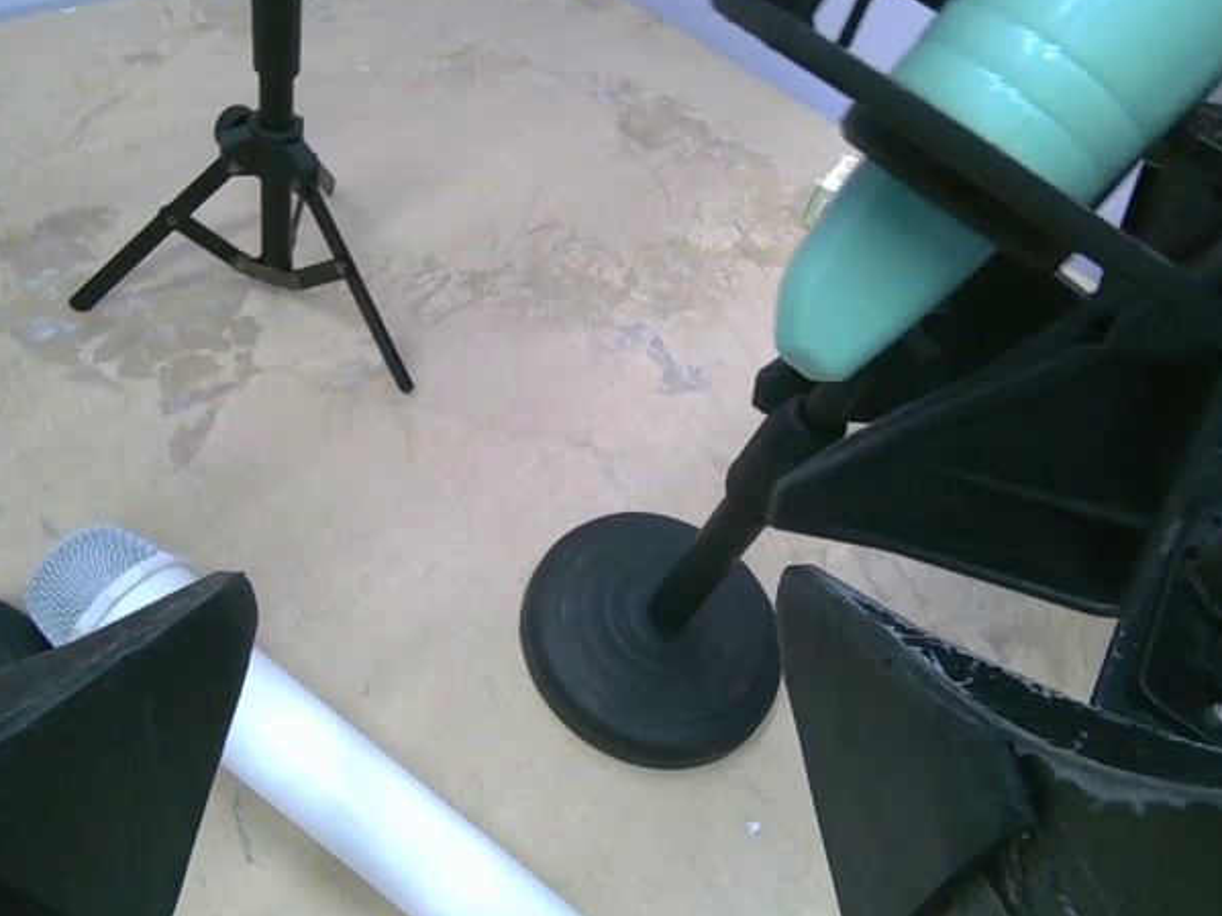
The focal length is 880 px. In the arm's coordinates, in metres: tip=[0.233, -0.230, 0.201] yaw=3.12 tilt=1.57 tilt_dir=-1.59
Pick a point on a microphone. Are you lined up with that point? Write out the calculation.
Microphone: at (298, 755)
Spot straight below the gripper: (419, 864)
Gap right in the image ≈ -0.042 m
Gap up in the image ≈ 0.027 m
Image right, in the arm's axes = (cos(yaw), sin(yaw)) = (cos(3.12), sin(3.12)) = (-1.000, 0.022)
Image up, in the arm's axes = (-sin(yaw), cos(yaw)) = (-0.022, -1.000)
Move = gap right × image right + gap up × image up = -0.042 × (-1.000, 0.022) + 0.027 × (-0.022, -1.000) = (0.041, -0.028) m
Goal = tip + move = (0.233, -0.230) + (0.041, -0.028) = (0.274, -0.258) m
Distance to move = √(0.041² + (-0.028)²) = 0.050 m
Lined up (within 0.02 m)? 0.050 ≥ 0.02, so no
